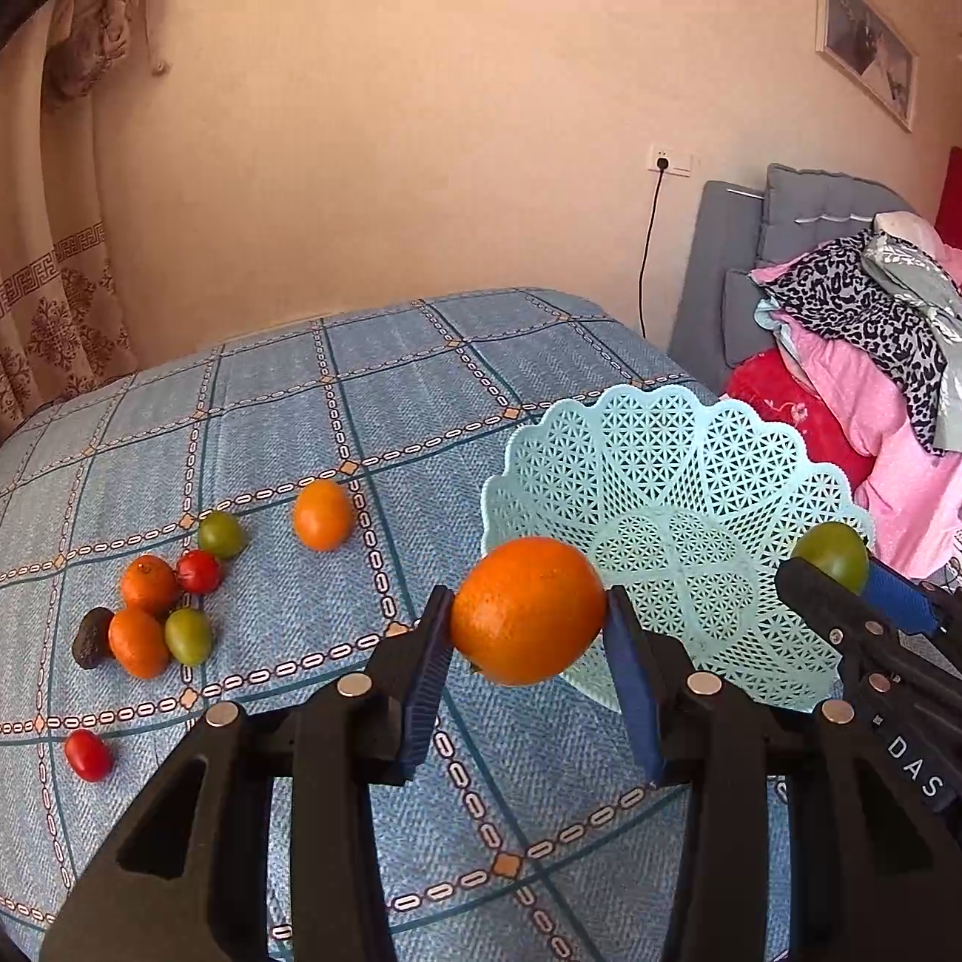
> If this scene were split into depth-ordered layers for compositing, would the layer for the small red tomato at pixel (x=199, y=573) sit above the layer for the big orange at pixel (x=528, y=609)?
No
> Which side of the frame, left or right, would you cut away to lose the big orange at pixel (x=528, y=609) while keeping the smaller orange at pixel (x=323, y=512)?
Right
> If the camera were focused on the big orange at pixel (x=528, y=609), would switching to the smaller orange at pixel (x=323, y=512) mean focusing farther away?
Yes
> Loading items starting from the right side of the image, is the big orange at pixel (x=528, y=609) loaded after or before the smaller orange at pixel (x=323, y=512)?
Before
